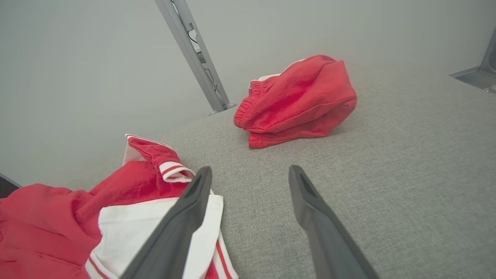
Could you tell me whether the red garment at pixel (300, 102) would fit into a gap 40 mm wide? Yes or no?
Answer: no
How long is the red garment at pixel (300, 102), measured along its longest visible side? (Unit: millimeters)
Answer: 128 mm.
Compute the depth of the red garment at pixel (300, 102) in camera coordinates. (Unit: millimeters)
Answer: 210 mm from the camera.
